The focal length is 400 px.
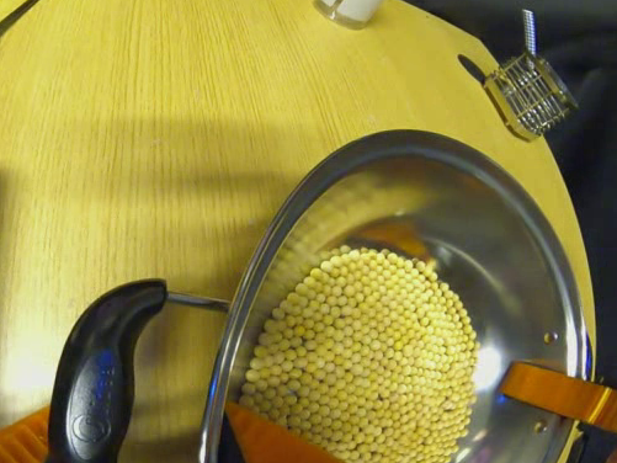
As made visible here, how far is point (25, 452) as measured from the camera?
0.072 m

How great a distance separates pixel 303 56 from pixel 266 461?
31.3 cm

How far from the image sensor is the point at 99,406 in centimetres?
8.2

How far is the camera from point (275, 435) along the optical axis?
0.112 metres

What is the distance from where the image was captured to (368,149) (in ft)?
0.512

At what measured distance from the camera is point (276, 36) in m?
0.299

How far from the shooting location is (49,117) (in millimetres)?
175

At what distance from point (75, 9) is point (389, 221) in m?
0.278

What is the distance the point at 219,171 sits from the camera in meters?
0.214

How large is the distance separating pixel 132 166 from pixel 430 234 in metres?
0.176

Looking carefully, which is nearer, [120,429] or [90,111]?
[120,429]

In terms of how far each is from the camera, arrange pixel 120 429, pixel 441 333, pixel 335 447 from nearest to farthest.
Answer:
pixel 120 429, pixel 335 447, pixel 441 333

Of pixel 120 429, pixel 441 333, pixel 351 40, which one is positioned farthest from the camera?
pixel 351 40

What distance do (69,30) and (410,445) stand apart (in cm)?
37.4

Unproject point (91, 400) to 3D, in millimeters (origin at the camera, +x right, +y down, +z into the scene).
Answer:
(-52, 51, 82)

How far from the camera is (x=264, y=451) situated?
0.100 meters

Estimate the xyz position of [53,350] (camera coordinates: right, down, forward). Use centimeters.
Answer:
(-10.6, 6.0, 13.6)

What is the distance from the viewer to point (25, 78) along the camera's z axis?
0.175 metres

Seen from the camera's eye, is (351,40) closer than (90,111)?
No

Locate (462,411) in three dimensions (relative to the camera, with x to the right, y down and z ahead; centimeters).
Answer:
(11.5, 12.6, 22.5)

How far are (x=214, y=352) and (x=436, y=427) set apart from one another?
15.2 cm

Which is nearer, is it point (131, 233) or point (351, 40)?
point (131, 233)

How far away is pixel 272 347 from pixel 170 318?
5.2 centimetres
